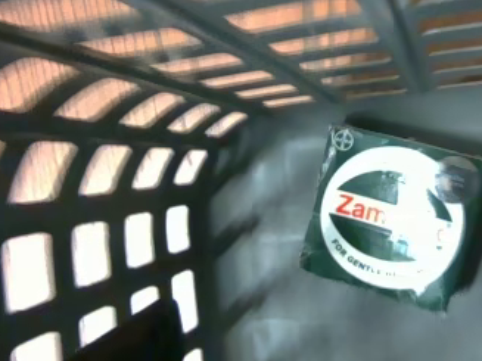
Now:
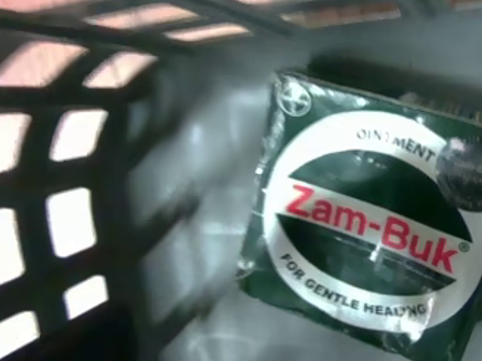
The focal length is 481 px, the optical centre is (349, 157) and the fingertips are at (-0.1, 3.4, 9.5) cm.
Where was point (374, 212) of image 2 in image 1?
[391, 209]
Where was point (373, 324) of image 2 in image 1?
[391, 284]
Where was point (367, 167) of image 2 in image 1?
[387, 181]
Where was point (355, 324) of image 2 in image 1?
[379, 285]
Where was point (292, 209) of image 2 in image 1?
[339, 210]
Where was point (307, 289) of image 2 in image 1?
[348, 263]
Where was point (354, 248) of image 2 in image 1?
[379, 233]
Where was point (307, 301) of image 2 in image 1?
[348, 272]
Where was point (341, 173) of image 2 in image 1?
[371, 185]
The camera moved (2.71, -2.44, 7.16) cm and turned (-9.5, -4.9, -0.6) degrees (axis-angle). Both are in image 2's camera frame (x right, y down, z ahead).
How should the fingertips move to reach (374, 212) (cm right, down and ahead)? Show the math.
Same point in image 1: (391, 209)
Lens distortion: small
Without the rotation = (391, 209) rotated by (9.5, 4.9, 0.6) degrees = (433, 130)
Shift in y = 130 - 212 = -82 px
Pixels from centre = 130 - 157 = -27 px
Depth = (focal length * move down - pixels from centre * move ahead) / shift = (481 * (-2.44) - (-27) * 7.16) / (-82) = (-1173.64 - (-193.32)) / (-82) = -980.32 / (-82) = 12.0 cm
Right of the camera = (x - centre x) * depth / focal length = (374 - 349) * 12.0 / 481 = 0.6 cm
Down from the camera = (y - centre y) * depth / focal length = (212 - 157) * 12.0 / 481 = 1.4 cm
Offset = (right, down, depth) - fingertips = (0.6, 1.4, 12.0) - (-0.1, 3.4, 9.5) = (0.7, -2.0, 2.5) cm
Between the fingers? no
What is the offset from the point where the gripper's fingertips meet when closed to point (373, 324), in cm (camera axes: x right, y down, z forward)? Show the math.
Same point in image 1: (391, 284)
Lens distortion: small
Without the rotation = (391, 284) rotated by (9.5, 4.9, 0.6) degrees = (430, 203)
Shift in y = 203 - 324 = -121 px
Pixels from centre = 203 - 157 = 46 px
Depth = (focal length * move down - pixels from centre * move ahead) / shift = (481 * (-2.44) - 46 * 7.16) / (-121) = (-1173.64 - 329.36) / (-121) = -1503 / (-121) = 12.4 cm
Right of the camera = (x - centre x) * depth / focal length = (373 - 349) * 12.4 / 481 = 0.6 cm
Down from the camera = (y - centre y) * depth / focal length = (324 - 157) * 12.4 / 481 = 4.3 cm
Offset = (right, down, depth) - fingertips = (0.6, 4.3, 12.4) - (-0.1, 3.4, 9.5) = (0.7, 0.9, 2.9) cm
Between the fingers? no
